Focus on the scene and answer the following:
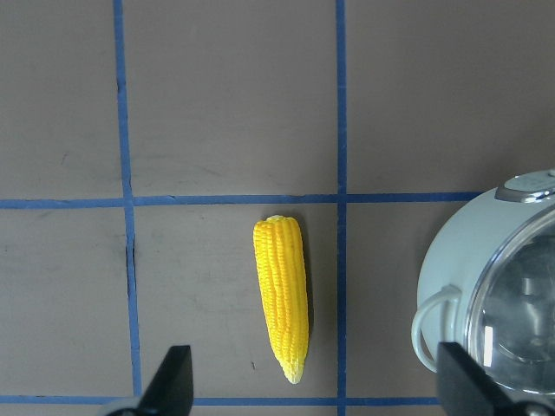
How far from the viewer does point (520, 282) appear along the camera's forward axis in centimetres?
39.0

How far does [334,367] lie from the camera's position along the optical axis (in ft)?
1.52

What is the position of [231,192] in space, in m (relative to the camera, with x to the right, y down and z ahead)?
(-0.056, -0.016, 0.447)

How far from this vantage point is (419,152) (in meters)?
0.44

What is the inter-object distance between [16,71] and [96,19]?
0.349 ft

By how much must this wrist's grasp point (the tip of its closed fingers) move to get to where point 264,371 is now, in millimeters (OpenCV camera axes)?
(-32, 132, 305)

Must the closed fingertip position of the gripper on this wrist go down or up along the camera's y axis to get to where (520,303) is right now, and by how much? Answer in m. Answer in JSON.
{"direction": "down", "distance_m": 0.036}

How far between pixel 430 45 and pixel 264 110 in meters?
0.19

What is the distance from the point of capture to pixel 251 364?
465 millimetres

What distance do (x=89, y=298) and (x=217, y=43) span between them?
1.054 ft

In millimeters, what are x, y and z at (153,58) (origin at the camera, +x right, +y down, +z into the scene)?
(-138, -161, 435)

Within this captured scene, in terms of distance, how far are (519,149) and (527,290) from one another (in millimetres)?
152

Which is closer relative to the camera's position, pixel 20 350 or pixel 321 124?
pixel 321 124

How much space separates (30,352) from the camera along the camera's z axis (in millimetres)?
470

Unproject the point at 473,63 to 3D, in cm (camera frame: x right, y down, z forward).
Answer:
(20.5, -15.3, 42.7)

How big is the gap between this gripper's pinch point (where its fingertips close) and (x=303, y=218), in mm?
291

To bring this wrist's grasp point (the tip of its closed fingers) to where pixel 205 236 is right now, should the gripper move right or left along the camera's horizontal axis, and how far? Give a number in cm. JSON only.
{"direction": "left", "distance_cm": 9.7}

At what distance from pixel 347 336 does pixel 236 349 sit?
12.9 cm

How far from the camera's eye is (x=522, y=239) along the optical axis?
316 mm

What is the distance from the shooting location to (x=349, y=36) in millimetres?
427

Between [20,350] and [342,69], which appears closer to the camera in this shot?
[342,69]

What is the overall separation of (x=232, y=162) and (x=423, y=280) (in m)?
0.23

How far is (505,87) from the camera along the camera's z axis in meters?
0.43

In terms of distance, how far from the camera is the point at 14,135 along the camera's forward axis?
1.464 feet
